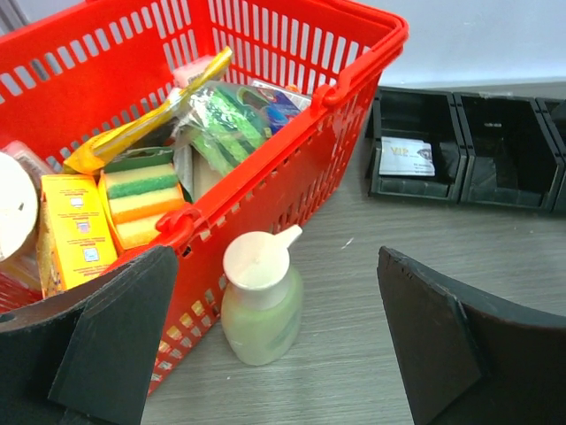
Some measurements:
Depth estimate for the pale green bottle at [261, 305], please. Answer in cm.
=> 26.3 cm
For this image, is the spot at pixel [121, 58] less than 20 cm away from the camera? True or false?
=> False
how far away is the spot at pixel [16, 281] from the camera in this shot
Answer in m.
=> 0.374 m
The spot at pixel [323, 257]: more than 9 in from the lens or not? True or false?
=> True
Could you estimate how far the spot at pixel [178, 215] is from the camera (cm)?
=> 19.1 cm
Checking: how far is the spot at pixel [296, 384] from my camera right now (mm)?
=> 365 mm
